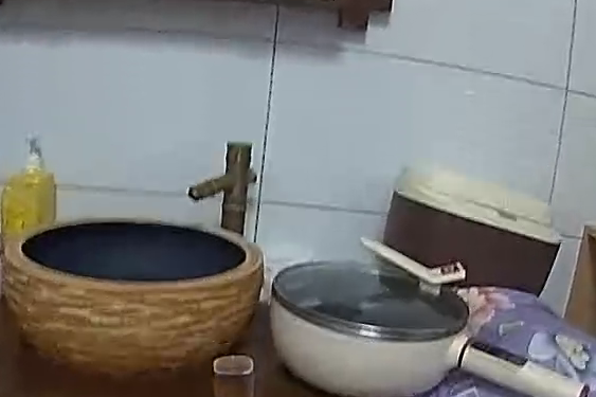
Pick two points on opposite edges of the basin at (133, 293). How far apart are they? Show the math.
Physical size: about 35.2 cm
Edge pixels: (2, 298), (258, 298)
Size in pixels = 258 - 2 = 256 px
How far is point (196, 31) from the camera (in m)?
1.10
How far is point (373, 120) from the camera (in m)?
1.15
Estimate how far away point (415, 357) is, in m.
0.80
